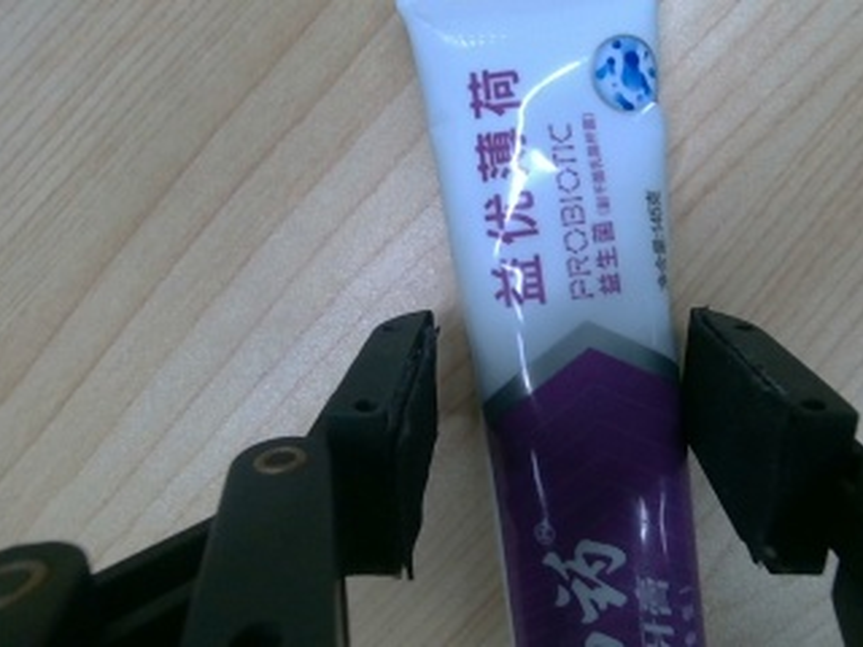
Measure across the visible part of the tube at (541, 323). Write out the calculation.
True size ≈ 3.3 cm
Endpoints: (466, 330), (670, 313)
Apparent size = √((670 - 466)² + (330 - 313)²) = 205 px
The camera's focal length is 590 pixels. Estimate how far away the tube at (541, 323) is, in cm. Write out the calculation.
Depth = focal length × true size / apparent size = 590 × 3.3 / 205 = 9.5 cm
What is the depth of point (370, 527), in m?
0.073
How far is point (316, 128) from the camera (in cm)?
11.1
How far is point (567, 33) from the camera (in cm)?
9.4
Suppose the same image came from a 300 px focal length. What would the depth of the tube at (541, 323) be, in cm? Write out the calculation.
Depth = focal length × true size / apparent size = 300 × 3.3 / 205 = 4.8 cm
